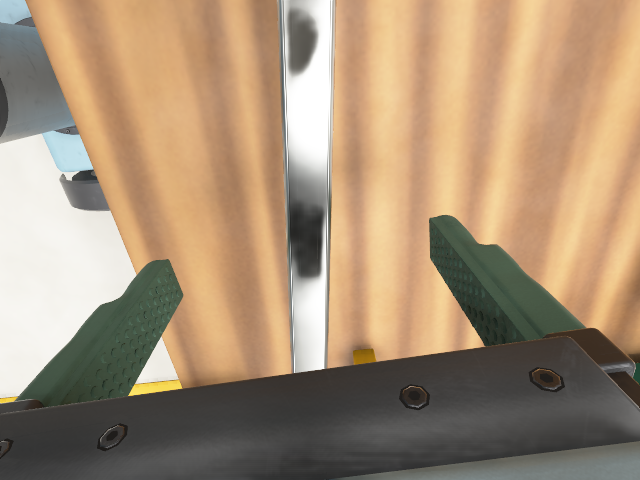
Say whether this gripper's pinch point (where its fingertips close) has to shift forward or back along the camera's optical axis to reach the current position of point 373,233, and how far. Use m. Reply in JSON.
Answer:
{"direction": "forward", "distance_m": 0.123}

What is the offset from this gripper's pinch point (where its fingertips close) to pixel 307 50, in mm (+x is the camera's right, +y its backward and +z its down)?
(5, 55, -61)

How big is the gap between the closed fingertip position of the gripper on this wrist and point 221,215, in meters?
0.13

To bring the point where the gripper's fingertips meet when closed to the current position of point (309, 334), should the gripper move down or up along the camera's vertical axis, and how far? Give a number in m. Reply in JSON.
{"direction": "down", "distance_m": 0.031}

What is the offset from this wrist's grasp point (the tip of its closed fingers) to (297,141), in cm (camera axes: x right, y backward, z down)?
(0.1, 4.4, -3.8)

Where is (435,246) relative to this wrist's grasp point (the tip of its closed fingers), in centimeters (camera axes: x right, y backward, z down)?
(5.5, 1.1, -0.5)

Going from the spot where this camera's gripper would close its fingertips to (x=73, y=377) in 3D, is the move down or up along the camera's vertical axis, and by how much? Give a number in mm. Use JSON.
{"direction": "down", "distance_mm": 29}

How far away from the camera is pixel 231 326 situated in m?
0.31

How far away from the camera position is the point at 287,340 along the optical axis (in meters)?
0.32

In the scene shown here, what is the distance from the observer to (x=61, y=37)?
0.21 m

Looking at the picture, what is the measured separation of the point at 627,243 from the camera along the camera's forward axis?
0.937 ft

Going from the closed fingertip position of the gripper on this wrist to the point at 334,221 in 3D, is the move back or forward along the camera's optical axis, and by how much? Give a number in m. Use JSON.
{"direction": "forward", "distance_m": 0.117}

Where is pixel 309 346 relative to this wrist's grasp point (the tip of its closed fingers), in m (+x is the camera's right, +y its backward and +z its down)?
(0.004, 0.007, 0.036)

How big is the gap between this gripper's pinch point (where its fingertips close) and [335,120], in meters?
0.12

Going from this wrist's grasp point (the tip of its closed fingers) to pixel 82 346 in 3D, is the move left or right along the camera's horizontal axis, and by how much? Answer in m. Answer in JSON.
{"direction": "left", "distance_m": 0.061}

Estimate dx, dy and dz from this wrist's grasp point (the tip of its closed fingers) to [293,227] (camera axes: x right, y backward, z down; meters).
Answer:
(-0.001, 0.031, -0.012)

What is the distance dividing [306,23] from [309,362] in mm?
124

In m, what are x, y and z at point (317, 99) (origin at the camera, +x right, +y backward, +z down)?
(-0.001, -0.103, -0.041)
